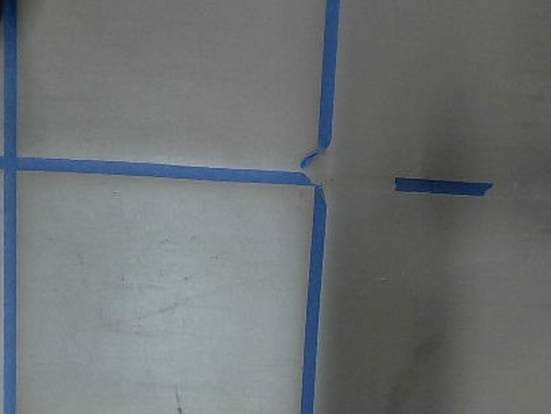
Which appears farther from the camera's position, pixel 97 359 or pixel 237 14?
pixel 97 359

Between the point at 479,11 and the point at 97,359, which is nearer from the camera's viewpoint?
the point at 479,11

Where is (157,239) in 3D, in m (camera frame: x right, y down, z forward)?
(-0.091, 0.026, 0.486)

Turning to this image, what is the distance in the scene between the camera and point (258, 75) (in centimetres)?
46.9

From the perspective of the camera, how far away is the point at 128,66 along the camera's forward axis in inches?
18.62

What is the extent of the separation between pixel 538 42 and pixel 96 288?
1.263 feet

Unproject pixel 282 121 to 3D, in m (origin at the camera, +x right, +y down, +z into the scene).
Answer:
(0.006, -0.064, 0.471)

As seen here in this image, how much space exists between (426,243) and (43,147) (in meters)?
0.303

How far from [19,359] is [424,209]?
342 mm

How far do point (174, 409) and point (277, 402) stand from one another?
0.084 meters

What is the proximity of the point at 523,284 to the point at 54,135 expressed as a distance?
14.90 inches

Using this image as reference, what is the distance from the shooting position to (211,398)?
19.61 inches

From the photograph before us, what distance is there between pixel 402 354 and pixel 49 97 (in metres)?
0.337

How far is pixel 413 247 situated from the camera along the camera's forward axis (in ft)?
1.563

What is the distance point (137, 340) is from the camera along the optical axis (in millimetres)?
496

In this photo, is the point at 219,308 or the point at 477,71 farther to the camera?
the point at 219,308

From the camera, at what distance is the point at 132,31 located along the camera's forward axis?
1.541 ft

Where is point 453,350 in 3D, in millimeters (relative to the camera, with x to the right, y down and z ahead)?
(140, 113, 483)

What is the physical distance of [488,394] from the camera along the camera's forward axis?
0.485m

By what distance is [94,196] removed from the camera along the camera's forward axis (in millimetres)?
485

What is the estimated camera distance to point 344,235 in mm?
478
